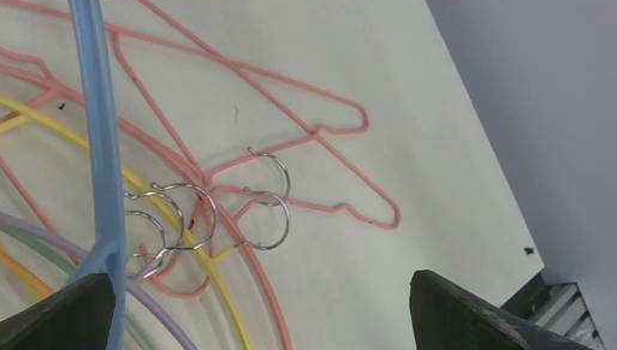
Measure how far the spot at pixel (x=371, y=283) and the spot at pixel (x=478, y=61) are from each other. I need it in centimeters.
Approx. 38.7cm.
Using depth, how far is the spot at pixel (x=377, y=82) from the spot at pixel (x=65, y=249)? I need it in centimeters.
Approx. 39.3cm.
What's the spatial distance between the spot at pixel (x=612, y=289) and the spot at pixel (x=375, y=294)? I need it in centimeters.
Approx. 38.7cm.
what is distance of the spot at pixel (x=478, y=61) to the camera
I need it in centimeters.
Approx. 74.4cm.
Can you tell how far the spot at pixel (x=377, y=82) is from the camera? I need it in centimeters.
Approx. 61.1cm.
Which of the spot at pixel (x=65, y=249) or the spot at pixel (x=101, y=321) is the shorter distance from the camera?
The spot at pixel (x=101, y=321).
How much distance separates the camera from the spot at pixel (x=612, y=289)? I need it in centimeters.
Approx. 70.4cm.
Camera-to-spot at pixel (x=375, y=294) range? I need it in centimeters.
Approx. 51.2cm.
